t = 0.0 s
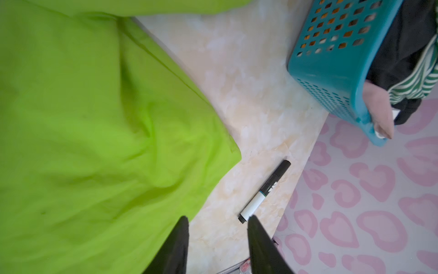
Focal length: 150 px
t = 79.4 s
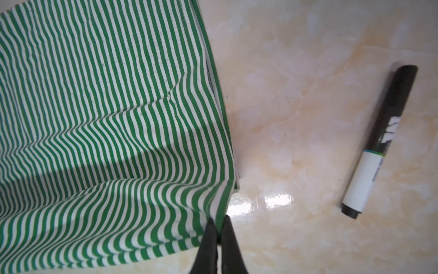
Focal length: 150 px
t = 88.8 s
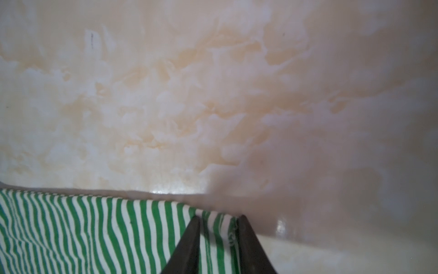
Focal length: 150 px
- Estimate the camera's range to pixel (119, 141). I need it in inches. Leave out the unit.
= 4.0
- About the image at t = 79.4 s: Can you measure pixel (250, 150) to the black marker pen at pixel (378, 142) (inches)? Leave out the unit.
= 4.8
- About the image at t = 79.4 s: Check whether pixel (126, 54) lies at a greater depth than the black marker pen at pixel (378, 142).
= Yes.
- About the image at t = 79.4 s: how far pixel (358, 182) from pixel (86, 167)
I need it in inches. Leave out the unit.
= 12.5
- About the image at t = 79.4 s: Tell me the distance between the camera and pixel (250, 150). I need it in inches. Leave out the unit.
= 7.0
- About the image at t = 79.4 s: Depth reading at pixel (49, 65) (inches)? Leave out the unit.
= 8.0
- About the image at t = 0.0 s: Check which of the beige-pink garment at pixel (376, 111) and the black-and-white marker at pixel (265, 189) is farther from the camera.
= black-and-white marker
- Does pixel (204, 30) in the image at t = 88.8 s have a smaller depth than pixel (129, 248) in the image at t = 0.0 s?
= Yes.
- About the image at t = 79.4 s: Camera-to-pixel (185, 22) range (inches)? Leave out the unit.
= 7.0
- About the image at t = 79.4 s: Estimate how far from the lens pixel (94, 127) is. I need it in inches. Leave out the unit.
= 7.6
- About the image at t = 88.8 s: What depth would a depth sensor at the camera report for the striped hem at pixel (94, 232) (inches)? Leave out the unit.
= 4.7
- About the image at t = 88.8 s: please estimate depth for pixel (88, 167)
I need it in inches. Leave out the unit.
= 4.4
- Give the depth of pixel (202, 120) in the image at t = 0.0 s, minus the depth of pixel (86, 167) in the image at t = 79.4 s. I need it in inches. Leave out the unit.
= -1.3
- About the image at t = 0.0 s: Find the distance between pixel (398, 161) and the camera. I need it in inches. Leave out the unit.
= 13.0
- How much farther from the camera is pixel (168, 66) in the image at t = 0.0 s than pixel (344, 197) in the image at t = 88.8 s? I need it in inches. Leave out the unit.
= 2.3
